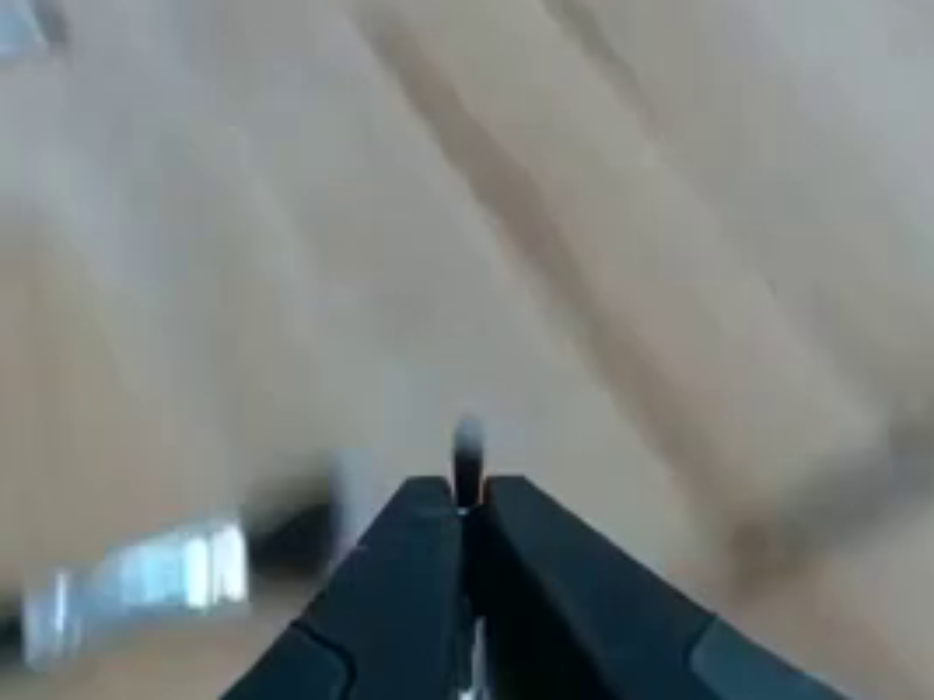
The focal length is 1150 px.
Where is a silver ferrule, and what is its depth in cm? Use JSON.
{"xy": [180, 575], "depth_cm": 23.5}
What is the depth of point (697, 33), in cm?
27.3
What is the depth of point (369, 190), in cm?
26.7
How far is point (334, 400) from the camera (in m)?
0.247
